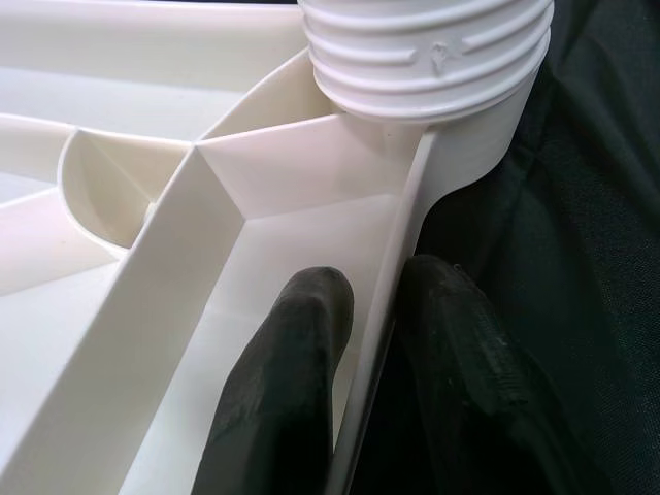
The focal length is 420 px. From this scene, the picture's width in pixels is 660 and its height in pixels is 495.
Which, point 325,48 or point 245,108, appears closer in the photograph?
point 325,48

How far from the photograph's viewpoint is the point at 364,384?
0.246 feet

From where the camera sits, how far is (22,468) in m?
0.088

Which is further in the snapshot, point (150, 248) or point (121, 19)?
point (121, 19)

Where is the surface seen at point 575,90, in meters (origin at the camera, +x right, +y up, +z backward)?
(0.074, 0.048, -0.129)

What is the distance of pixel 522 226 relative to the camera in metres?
0.119

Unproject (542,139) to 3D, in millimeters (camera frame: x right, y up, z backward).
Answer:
(64, 33, -130)

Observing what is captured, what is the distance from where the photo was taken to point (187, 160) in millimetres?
131

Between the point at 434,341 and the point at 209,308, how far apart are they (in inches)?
3.62

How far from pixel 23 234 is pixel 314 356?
0.431 feet

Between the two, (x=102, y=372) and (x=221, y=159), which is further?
(x=221, y=159)

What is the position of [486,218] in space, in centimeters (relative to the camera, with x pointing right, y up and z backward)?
(4.3, 0.8, -12.1)

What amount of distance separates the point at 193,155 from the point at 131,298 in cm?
4.9

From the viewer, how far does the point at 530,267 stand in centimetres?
11.2

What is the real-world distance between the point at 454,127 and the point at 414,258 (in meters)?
0.037

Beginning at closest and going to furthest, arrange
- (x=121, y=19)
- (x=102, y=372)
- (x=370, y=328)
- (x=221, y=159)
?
1. (x=370, y=328)
2. (x=102, y=372)
3. (x=221, y=159)
4. (x=121, y=19)

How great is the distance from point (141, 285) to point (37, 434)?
4.1cm

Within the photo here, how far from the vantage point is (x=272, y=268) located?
140 millimetres

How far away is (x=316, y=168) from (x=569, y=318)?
0.082 meters

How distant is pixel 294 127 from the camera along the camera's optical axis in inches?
4.80

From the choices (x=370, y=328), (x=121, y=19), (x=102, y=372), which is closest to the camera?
(x=370, y=328)

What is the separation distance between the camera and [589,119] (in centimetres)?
12.3

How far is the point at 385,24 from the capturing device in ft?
0.244
